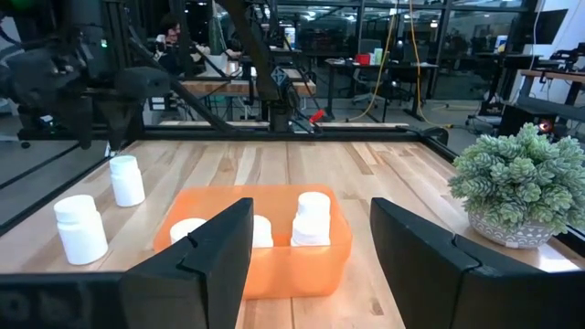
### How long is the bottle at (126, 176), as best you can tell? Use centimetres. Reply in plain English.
Physically, the bottle at (126, 176) is about 7.9 centimetres in length.

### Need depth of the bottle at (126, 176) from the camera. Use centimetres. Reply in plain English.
Seen from the camera, the bottle at (126, 176) lies at a depth of 44.0 centimetres.

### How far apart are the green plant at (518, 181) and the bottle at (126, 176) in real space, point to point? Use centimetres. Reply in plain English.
Between the green plant at (518, 181) and the bottle at (126, 176), the distance is 50.9 centimetres.

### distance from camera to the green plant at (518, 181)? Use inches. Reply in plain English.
The distance from the camera to the green plant at (518, 181) is 12.8 inches.

